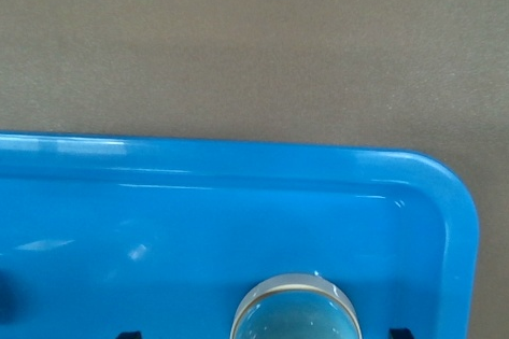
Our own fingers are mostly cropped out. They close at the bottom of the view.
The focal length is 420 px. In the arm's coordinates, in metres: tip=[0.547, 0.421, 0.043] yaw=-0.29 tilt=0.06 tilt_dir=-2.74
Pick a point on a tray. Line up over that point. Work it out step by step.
Tray: at (98, 238)
Where the gripper would land: (269, 319)
Error right in the image ≈ -0.085 m
Error up in the image ≈ 0.029 m
Image right, in the arm's axes = (cos(yaw), sin(yaw)) = (cos(-0.29), sin(-0.29)) = (0.958, -0.286)
Image up, in the arm's axes = (-sin(yaw), cos(yaw)) = (0.286, 0.958)
Move = error right · image right + error up · image up = -0.085 · (0.958, -0.286) + 0.029 · (0.286, 0.958) = (-0.073, 0.052) m
New position = tip + move = (0.547, 0.421) + (-0.073, 0.052) = (0.474, 0.473) m
Length of the move = √((-0.073)² + 0.052²) = 0.090 m
Lined up before the move (within 0.02 m)? 0.090 ≥ 0.02, so no
